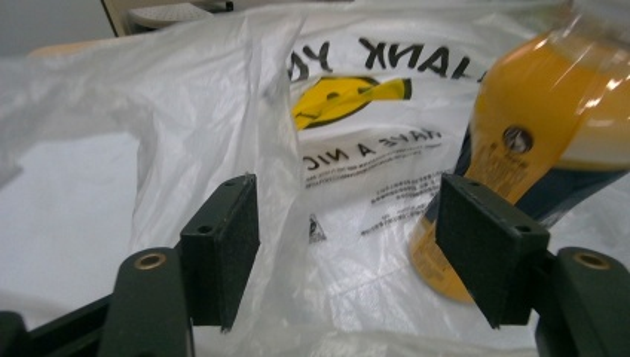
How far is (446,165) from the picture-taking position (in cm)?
26.0

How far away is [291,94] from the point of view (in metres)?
0.218

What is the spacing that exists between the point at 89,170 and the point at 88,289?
0.102 metres

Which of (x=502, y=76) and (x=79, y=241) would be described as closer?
(x=502, y=76)

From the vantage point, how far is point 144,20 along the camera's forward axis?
5.315ft

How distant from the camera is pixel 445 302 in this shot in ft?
0.602

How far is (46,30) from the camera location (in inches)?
42.91

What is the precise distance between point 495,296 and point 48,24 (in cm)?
148.5

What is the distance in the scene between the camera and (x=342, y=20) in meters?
0.216

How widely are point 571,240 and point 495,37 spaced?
145 millimetres

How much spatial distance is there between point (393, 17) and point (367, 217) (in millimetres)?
137

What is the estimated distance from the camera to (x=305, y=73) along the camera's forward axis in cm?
21.5

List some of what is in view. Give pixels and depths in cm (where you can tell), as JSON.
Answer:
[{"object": "orange bottle", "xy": [535, 127], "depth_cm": 10.8}, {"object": "plastic bag", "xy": [223, 95]}]

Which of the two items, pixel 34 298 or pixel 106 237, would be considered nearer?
pixel 34 298

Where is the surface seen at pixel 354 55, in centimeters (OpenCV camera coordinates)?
(2.9, -8.7, 23.1)

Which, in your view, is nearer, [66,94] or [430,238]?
[430,238]

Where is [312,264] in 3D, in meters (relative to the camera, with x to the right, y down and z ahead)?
(-0.001, 0.052, 0.195)

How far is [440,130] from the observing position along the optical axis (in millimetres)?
284
